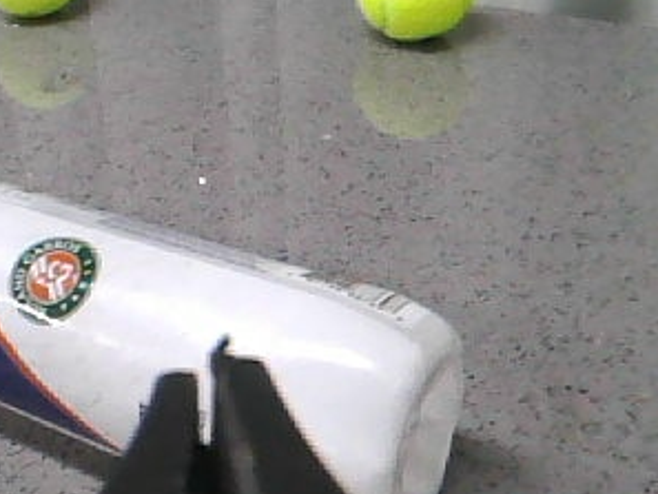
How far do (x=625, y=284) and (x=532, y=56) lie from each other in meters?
0.216

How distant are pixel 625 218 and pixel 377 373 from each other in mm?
237

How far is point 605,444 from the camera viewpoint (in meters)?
0.377

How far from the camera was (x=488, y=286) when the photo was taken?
447 millimetres

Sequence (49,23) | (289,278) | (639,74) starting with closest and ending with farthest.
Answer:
(289,278), (639,74), (49,23)

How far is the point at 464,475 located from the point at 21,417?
0.150 meters

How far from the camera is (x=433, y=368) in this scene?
0.981ft

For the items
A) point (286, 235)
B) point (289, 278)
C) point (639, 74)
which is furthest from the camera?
point (639, 74)

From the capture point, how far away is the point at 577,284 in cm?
45.0

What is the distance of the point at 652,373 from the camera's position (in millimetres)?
407

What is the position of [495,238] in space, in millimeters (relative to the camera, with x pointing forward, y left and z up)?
(478, -70, 4)

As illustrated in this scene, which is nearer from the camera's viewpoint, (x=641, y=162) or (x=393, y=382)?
(x=393, y=382)

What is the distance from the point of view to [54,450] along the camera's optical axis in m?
0.365

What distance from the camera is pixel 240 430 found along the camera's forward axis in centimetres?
9.8

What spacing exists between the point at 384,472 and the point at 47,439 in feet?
0.449

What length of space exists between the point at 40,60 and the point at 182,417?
0.563 meters

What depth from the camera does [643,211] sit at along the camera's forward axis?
49.6 centimetres

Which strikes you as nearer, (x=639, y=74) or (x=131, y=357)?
(x=131, y=357)

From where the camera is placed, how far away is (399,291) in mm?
445

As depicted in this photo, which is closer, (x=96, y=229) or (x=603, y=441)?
(x=96, y=229)

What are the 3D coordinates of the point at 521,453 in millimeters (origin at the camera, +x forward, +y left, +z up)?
(372, -61, -66)

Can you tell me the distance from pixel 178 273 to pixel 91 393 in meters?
0.042

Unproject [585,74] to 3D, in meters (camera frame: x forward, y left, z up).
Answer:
(0.611, -0.139, 0.095)
